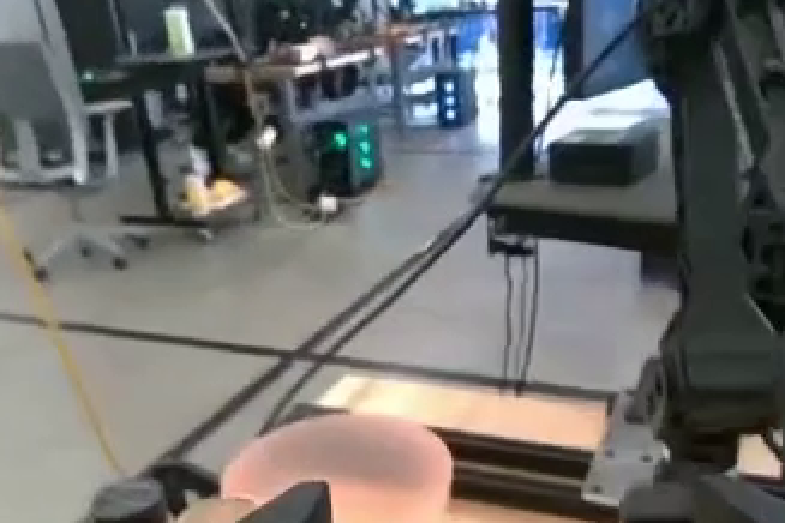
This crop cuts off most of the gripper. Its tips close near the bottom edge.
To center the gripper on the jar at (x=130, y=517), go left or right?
left
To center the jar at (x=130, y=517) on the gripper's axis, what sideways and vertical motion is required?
194 mm left / 189 mm down
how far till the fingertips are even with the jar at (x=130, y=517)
312 mm
